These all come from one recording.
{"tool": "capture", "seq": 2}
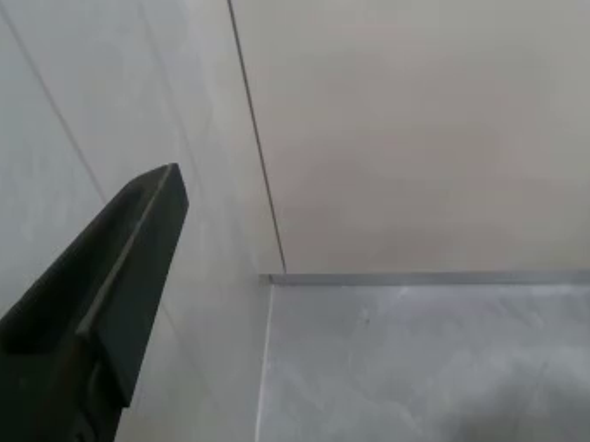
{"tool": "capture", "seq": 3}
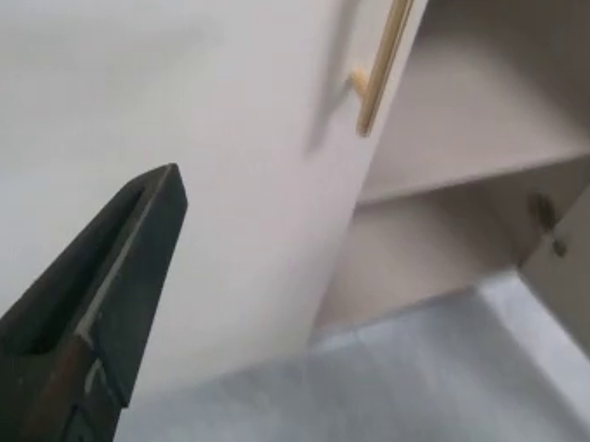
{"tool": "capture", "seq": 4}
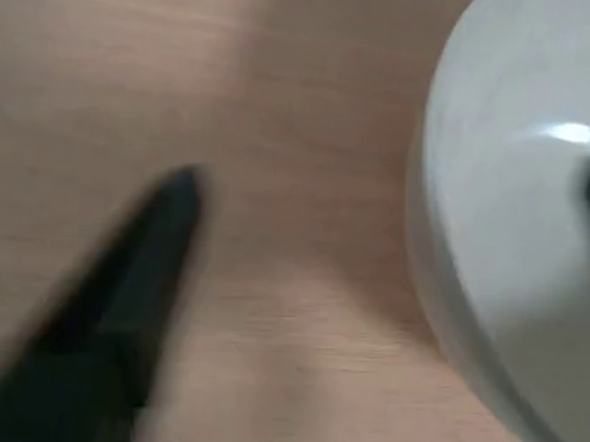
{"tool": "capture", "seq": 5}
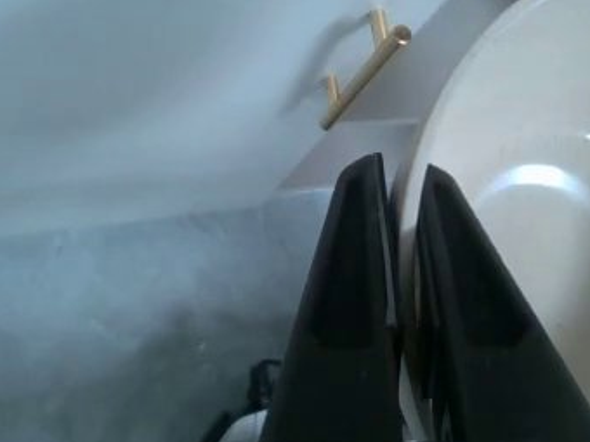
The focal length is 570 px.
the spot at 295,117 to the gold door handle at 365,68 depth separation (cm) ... 10.5
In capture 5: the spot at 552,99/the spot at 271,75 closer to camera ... spot at 552,99
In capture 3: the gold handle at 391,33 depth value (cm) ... 31.9
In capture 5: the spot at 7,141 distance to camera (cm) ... 37.7
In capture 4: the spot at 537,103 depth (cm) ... 15.7
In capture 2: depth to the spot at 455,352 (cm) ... 73.2
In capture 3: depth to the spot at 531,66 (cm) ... 71.7
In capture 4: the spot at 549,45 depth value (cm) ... 14.3
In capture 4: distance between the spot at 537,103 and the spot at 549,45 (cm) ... 1.9
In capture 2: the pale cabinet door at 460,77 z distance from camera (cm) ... 45.8
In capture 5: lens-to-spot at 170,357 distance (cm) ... 88.6
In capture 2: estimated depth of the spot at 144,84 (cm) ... 32.7
